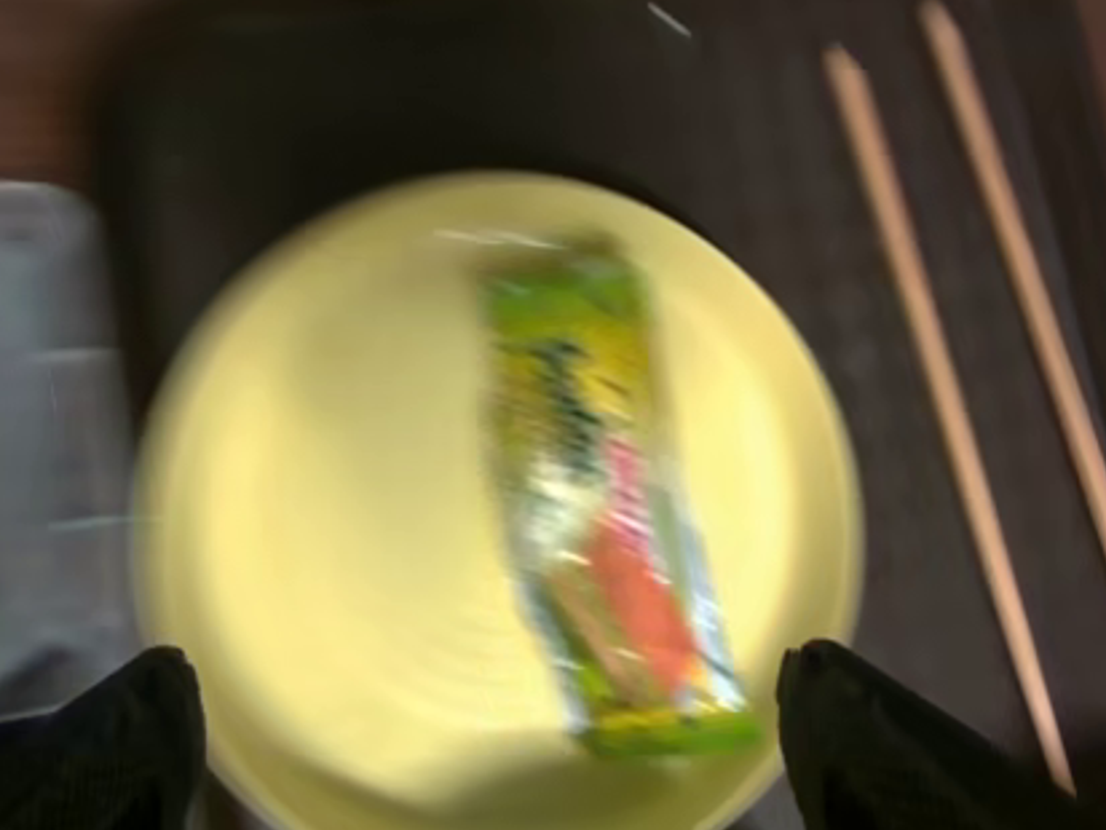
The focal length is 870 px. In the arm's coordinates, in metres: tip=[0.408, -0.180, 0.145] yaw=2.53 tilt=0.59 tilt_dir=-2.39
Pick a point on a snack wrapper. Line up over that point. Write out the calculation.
Snack wrapper: at (603, 544)
Where the gripper would land: (408, 570)
Gap right in the image ≈ 0.052 m
Gap up in the image ≈ 0.008 m
Image right, in the arm's axes = (cos(yaw), sin(yaw)) = (cos(2.53), sin(2.53)) = (-0.819, 0.574)
Image up, in the arm's axes = (-sin(yaw), cos(yaw)) = (-0.574, -0.819)
Move = gap right × image right + gap up × image up = 0.052 × (-0.819, 0.574) + 0.008 × (-0.574, -0.819) = (-0.047, 0.023) m
Target = tip + move = (0.408, -0.180) + (-0.047, 0.023) = (0.361, -0.157) m
Distance to move = √((-0.047)² + 0.023²) = 0.052 m
Lined up before moving (within 0.02 m)? 0.052 ≥ 0.02, so no
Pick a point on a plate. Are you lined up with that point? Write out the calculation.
Plate: at (325, 579)
Where the gripper would land: (408, 570)
Gap right in the image ≈ -0.022 m
Gap up in the image ≈ -0.002 m
Image right, in the arm's axes = (cos(yaw), sin(yaw)) = (cos(2.53), sin(2.53)) = (-0.819, 0.574)
Image up, in the arm's axes = (-sin(yaw), cos(yaw)) = (-0.574, -0.819)
Move = gap right × image right + gap up × image up = -0.022 × (-0.819, 0.574) + (-0.002) × (-0.574, -0.819) = (0.019, -0.011) m
Target = tip + move = (0.408, -0.180) + (0.019, -0.011) = (0.427, -0.191) m
Distance to move = √(0.019² + (-0.011)²) = 0.022 m
Lined up (within 0.02 m)? 0.022 ≥ 0.02, so no
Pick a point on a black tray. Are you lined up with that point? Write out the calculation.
Black tray: at (593, 49)
Where the gripper would land: (408, 570)
Gap right in the image ≈ 0.052 m
Gap up in the image ≈ 0.151 m
Image right, in the arm's axes = (cos(yaw), sin(yaw)) = (cos(2.53), sin(2.53)) = (-0.819, 0.574)
Image up, in the arm's axes = (-sin(yaw), cos(yaw)) = (-0.574, -0.819)
Move = gap right × image right + gap up × image up = 0.052 × (-0.819, 0.574) + 0.151 × (-0.574, -0.819) = (-0.129, -0.094) m
Target = tip + move = (0.408, -0.180) + (-0.129, -0.094) = (0.279, -0.274) m
Distance to move = √((-0.129)² + (-0.094)²) = 0.160 m
Lined up (within 0.02 m)? 0.160 ≥ 0.02, so no
